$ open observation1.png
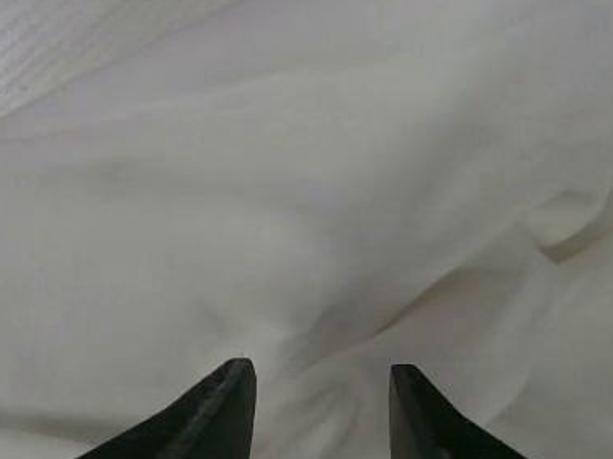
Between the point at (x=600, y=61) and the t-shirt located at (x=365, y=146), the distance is 3.1 inches.
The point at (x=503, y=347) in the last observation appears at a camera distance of 6.8 inches.
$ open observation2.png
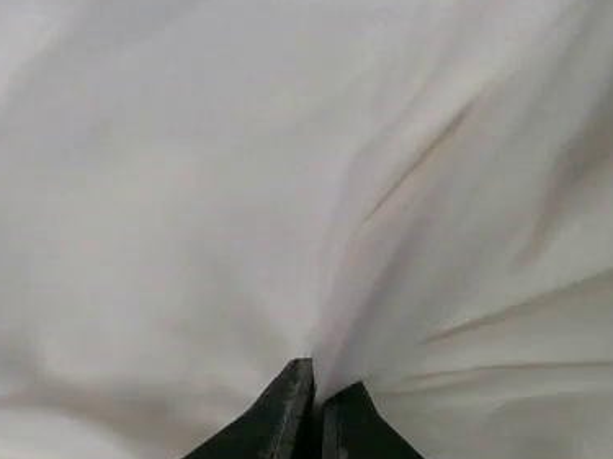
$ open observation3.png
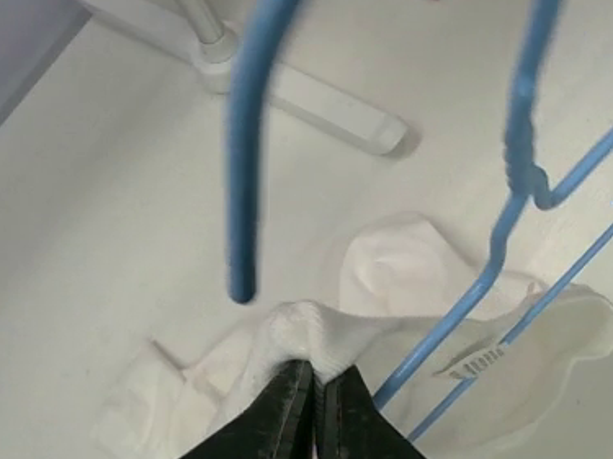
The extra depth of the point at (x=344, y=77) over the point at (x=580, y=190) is 3.6 inches.
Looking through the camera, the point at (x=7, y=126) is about 25.7 inches away.
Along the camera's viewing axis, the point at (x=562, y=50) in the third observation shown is 20.5 inches out.
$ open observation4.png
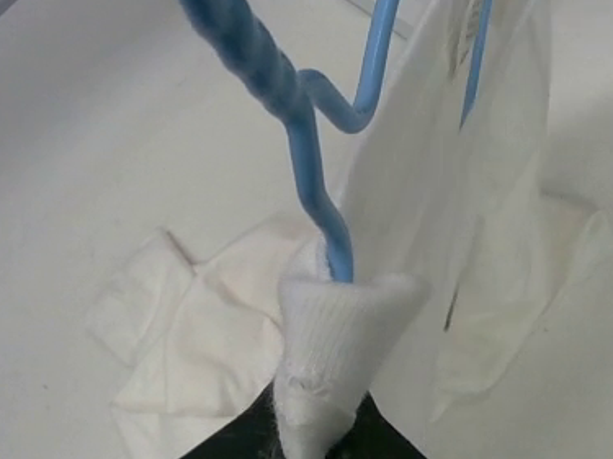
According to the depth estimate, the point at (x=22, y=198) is 21.0 inches from the camera.
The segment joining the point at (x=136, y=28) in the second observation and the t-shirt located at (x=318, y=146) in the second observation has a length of 2.2 inches.
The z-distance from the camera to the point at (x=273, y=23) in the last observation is 20.8 inches.
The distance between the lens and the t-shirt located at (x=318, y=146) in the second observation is 7.0 inches.
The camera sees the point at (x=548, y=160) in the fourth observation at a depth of 17.0 inches.
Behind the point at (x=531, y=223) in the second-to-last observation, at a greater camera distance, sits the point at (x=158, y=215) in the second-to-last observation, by 3.6 inches.
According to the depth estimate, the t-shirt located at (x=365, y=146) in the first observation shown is 6.6 inches from the camera.
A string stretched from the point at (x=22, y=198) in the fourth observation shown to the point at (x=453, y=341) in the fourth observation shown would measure 14.4 inches.
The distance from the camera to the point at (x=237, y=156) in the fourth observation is 19.5 inches.
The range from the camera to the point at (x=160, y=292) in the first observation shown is 6.8 inches.
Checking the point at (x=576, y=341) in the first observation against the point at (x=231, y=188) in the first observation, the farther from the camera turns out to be the point at (x=576, y=341) in the first observation.
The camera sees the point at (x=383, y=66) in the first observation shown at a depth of 6.9 inches.
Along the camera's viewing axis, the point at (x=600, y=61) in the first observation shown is 7.4 inches out.
